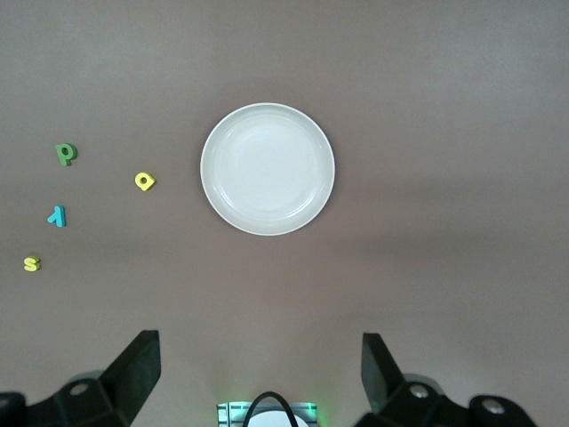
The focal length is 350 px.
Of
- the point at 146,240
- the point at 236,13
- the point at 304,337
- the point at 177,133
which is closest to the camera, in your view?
the point at 236,13

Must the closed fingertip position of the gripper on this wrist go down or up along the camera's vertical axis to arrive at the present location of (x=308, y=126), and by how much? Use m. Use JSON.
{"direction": "up", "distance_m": 0.187}

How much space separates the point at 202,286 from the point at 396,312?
34.5cm

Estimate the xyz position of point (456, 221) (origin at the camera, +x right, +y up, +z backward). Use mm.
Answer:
(277, -12, -560)

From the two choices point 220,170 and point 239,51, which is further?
point 220,170

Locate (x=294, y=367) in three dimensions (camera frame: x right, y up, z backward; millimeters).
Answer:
(15, -288, -645)

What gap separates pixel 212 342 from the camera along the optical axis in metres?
0.629

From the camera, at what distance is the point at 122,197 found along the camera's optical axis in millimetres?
545

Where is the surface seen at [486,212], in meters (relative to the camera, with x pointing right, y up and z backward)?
(0.325, 0.004, -0.555)

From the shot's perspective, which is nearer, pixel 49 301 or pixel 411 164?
pixel 411 164

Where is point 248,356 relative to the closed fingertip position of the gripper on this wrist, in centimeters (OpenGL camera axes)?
(-6.0, -20.3, -47.4)

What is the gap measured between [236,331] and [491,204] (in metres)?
0.483

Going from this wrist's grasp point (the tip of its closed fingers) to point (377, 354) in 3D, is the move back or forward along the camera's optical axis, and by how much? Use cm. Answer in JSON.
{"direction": "back", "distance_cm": 3.7}

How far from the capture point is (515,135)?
0.520 m

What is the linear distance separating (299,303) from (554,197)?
452mm

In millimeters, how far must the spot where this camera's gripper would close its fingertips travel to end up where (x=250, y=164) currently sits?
391

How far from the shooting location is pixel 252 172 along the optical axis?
530mm

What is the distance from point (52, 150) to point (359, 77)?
1.555 ft

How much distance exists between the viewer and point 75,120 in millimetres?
508

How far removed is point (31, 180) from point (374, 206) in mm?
544

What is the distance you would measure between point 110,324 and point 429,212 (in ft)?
1.928

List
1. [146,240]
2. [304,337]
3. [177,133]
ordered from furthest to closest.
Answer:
1. [304,337]
2. [146,240]
3. [177,133]

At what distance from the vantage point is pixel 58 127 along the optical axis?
51.1 cm

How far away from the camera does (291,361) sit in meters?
0.641

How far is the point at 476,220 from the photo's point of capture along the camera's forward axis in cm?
55.9

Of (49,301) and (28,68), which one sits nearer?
(28,68)

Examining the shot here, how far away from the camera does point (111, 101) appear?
0.501 meters
